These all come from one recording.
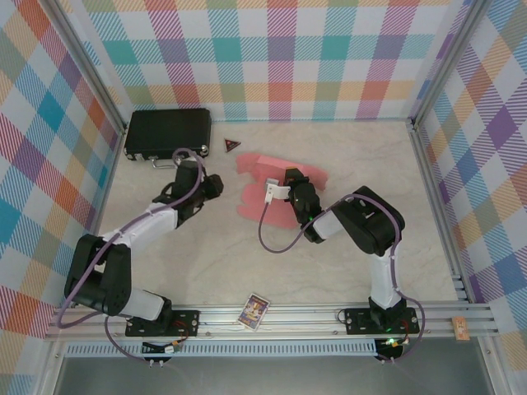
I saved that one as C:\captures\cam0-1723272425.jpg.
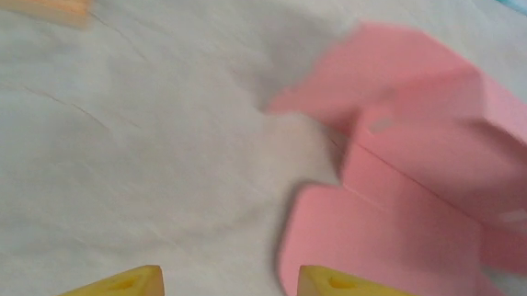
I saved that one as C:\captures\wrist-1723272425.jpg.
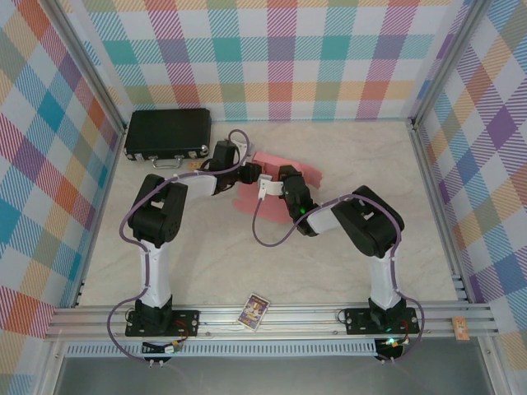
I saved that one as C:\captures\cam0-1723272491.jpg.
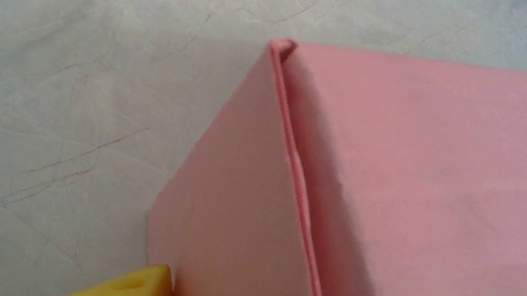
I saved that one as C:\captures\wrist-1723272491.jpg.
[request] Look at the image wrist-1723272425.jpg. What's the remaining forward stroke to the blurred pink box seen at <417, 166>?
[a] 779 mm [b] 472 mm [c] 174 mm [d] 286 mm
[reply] c
